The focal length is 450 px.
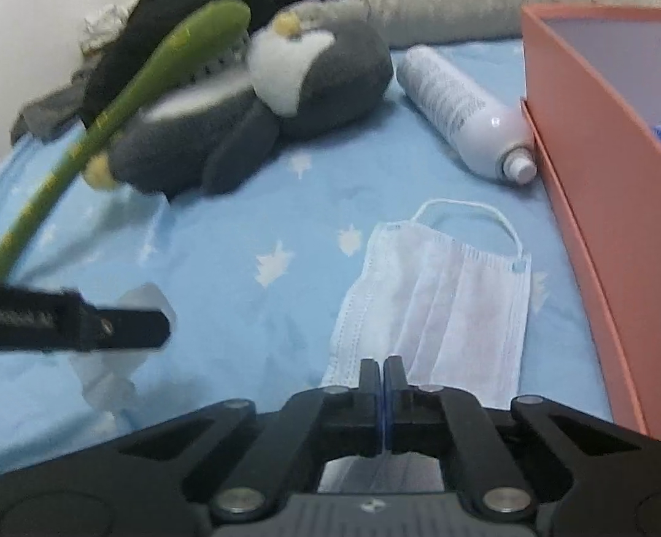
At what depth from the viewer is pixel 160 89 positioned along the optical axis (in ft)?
1.265

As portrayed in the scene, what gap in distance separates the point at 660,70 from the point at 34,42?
191.9 cm

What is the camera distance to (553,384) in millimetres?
194

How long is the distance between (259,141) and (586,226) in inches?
11.54

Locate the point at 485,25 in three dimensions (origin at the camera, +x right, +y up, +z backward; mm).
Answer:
(204, 333, -532)

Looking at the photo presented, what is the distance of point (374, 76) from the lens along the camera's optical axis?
399 millimetres

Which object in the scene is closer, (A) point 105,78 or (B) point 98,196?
(B) point 98,196

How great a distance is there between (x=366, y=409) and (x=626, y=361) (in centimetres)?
12.4

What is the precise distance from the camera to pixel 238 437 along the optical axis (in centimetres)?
8.0

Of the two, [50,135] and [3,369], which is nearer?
[3,369]

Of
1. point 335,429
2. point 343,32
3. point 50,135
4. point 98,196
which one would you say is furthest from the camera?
point 50,135

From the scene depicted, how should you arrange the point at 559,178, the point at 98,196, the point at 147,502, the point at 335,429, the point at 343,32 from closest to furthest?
the point at 147,502 → the point at 335,429 → the point at 559,178 → the point at 343,32 → the point at 98,196

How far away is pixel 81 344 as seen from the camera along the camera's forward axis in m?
0.145

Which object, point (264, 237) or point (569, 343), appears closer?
point (569, 343)

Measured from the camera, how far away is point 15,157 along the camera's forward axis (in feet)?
2.430

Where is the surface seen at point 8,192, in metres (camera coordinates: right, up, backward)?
(-0.542, 0.120, -0.613)

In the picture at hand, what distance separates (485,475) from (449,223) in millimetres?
255

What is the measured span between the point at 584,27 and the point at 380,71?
194 mm

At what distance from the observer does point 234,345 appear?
0.862 ft

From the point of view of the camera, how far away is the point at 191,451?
0.230ft

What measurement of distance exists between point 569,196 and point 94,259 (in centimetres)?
39.2

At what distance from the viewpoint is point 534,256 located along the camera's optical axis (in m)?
0.257

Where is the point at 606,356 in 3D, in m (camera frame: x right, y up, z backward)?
(0.126, -0.042, -0.179)
